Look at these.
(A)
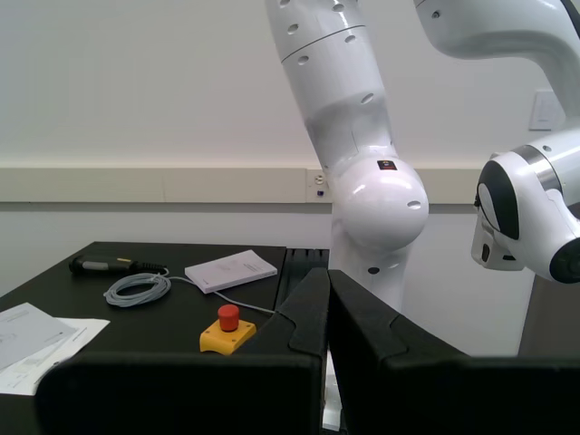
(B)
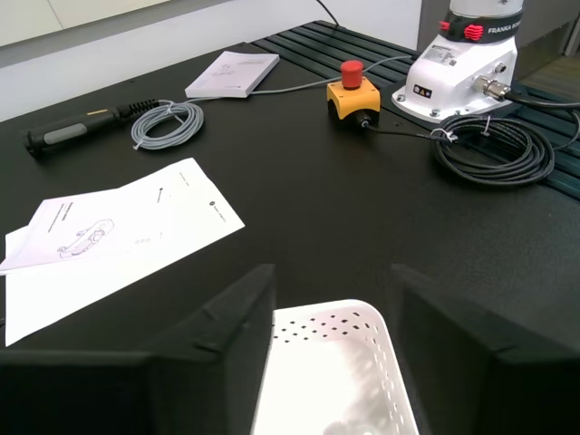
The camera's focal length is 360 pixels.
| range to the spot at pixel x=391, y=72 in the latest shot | 77.6 centimeters. |
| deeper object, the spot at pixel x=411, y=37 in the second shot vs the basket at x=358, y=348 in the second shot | The spot at pixel x=411, y=37 in the second shot. |
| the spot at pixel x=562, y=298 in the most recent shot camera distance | 35.4 centimeters. |
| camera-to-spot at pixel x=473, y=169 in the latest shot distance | 48.4 centimeters. |
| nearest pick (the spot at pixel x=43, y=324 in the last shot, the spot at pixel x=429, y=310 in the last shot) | The spot at pixel x=429, y=310 in the last shot. |
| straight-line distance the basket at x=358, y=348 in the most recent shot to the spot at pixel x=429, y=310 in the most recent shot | 28.0 centimeters. |
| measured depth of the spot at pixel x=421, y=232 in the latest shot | 43.6 centimeters. |
